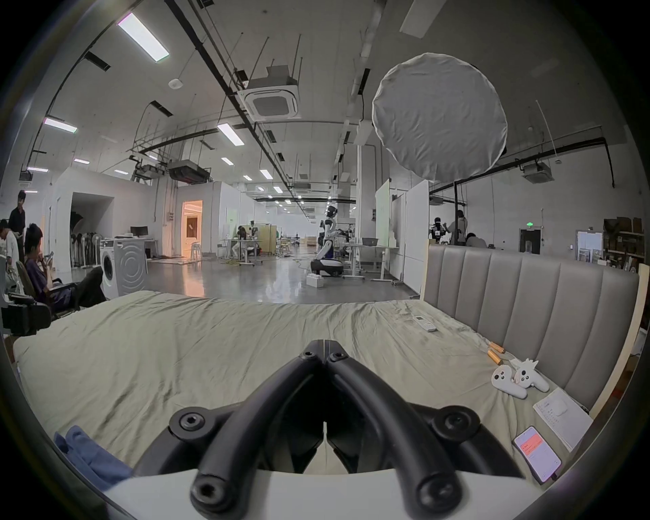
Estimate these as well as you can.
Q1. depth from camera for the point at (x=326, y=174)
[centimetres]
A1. 755.8cm

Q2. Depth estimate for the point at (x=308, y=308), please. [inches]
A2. 38.4in

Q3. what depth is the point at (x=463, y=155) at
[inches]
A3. 33.1in

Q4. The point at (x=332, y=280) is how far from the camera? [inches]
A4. 151.5in

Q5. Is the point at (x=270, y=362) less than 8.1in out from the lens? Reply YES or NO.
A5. NO

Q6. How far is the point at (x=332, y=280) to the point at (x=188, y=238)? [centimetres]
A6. 623.8cm

